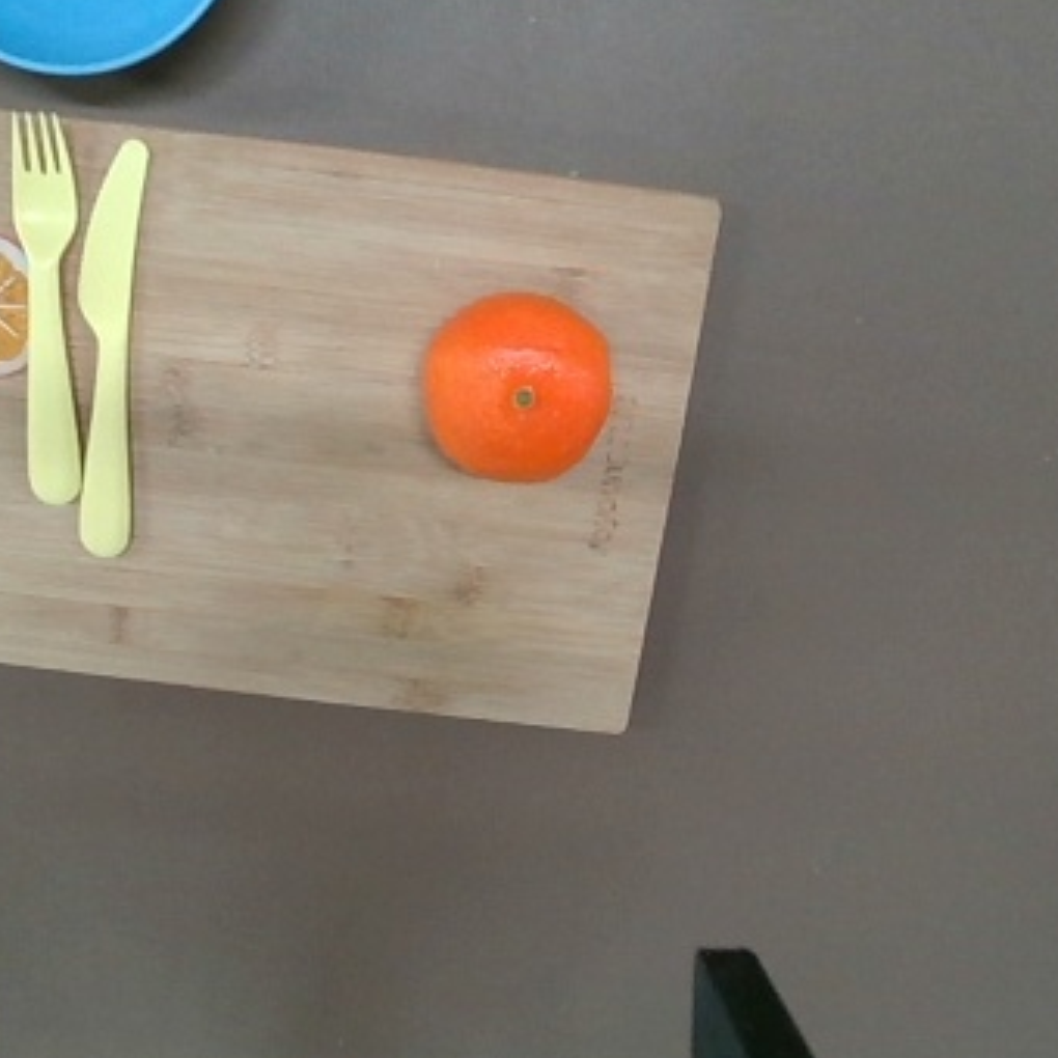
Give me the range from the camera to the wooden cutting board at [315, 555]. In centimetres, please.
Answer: approx. 53 cm
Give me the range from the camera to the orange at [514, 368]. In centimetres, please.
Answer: approx. 44 cm
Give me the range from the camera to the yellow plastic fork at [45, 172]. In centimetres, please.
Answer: approx. 48 cm
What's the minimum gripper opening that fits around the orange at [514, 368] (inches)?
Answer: approx. 3 in
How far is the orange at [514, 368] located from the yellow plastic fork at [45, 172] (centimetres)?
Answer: approx. 20 cm
